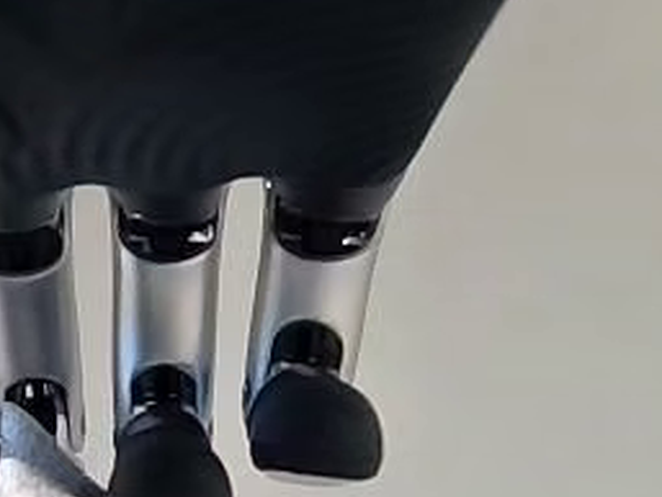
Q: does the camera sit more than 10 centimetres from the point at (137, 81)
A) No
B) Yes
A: A
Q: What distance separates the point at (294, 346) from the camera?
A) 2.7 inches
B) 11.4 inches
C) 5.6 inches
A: C
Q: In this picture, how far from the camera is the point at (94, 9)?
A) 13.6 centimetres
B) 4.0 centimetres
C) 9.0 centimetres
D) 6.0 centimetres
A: D
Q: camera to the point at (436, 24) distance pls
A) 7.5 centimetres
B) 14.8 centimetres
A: A
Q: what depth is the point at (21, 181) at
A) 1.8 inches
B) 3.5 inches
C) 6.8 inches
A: B
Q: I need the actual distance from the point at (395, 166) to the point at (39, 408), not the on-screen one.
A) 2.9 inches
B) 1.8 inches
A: A
